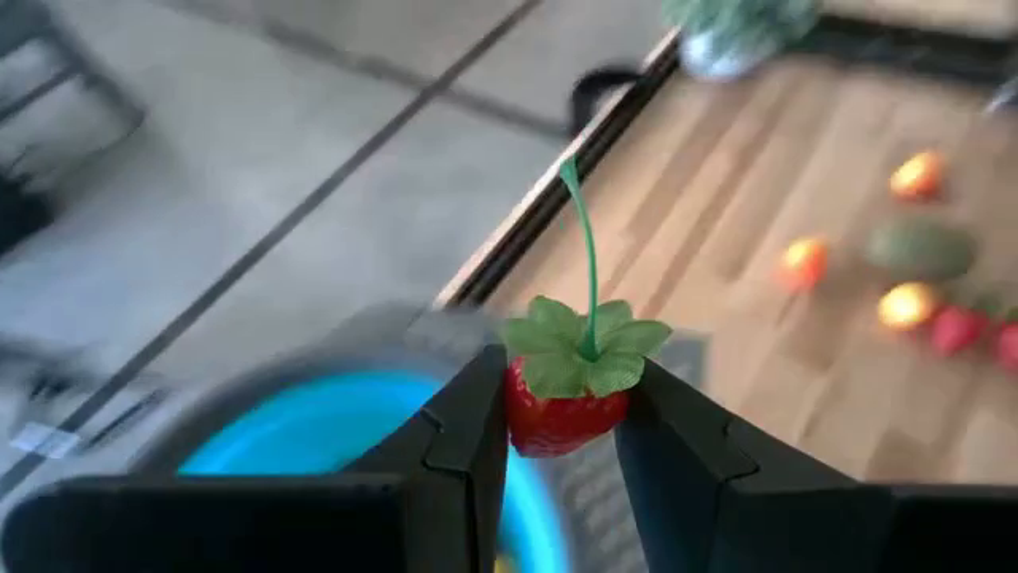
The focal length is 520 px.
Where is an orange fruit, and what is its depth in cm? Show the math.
Location: (916, 177)
Edge pixels: (916, 155), (916, 199)
Span in the image = 199 - 155 = 44 px
Real span ≈ 3.9 cm
Depth = focal length · real span / span in the image = 520 · 3.9 / 44 = 46.1 cm
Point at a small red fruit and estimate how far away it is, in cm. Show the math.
Location: (959, 323)
Edge pixels: (960, 307), (960, 349)
Span in the image = 349 - 307 = 42 px
Real span ≈ 3.0 cm
Depth = focal length · real span / span in the image = 520 · 3.0 / 42 = 37.1 cm
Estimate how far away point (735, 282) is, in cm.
44.9
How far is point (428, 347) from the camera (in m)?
0.213
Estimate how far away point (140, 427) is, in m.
1.440
